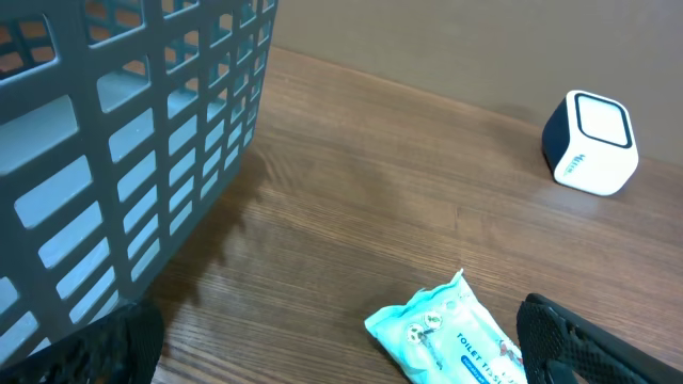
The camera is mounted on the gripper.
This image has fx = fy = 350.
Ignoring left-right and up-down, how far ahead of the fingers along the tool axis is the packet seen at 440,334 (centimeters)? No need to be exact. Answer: 9
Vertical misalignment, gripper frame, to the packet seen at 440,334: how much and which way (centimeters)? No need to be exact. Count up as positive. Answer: -11
